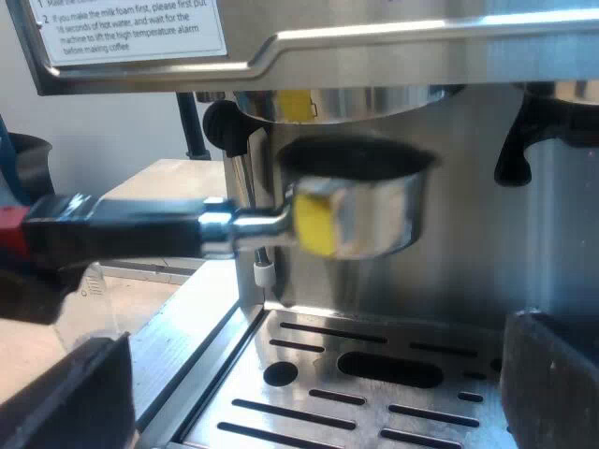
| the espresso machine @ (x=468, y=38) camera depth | 14.9 cm. |
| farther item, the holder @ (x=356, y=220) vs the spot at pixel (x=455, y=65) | The holder @ (x=356, y=220). |
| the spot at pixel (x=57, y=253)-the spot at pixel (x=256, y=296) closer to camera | The spot at pixel (x=57, y=253). |
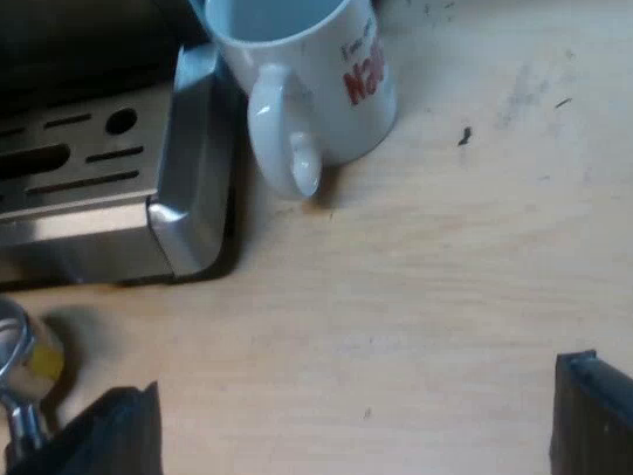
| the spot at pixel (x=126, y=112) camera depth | 39.9 cm. |
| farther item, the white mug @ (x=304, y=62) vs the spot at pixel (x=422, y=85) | The spot at pixel (x=422, y=85). |
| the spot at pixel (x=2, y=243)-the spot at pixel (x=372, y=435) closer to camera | The spot at pixel (x=372, y=435). |
